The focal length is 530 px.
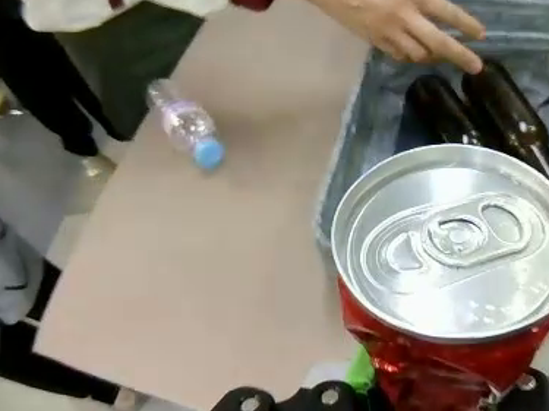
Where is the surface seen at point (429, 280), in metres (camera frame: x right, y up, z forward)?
(0.029, -0.014, 0.098)

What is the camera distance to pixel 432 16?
45.6cm

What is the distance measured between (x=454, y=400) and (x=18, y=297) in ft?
3.579

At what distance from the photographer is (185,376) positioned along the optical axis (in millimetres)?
488

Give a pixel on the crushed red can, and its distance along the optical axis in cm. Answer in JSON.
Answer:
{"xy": [457, 268], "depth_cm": 9.7}

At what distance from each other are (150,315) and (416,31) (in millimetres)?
384

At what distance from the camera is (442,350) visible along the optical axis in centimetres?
9.3

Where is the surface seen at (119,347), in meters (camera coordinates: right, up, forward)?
(-0.164, -0.147, 0.526)

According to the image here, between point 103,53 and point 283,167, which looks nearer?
point 283,167

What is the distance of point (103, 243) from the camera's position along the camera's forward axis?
0.613 metres

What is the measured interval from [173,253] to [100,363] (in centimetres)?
14.4

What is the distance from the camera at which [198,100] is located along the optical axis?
0.711 m

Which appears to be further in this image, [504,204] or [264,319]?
[264,319]

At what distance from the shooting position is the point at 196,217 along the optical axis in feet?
1.946

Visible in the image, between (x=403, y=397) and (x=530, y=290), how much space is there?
0.039 metres

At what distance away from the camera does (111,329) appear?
0.541m

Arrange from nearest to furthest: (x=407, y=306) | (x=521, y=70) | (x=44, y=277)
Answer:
(x=407, y=306) → (x=521, y=70) → (x=44, y=277)

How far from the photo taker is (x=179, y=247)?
576 mm
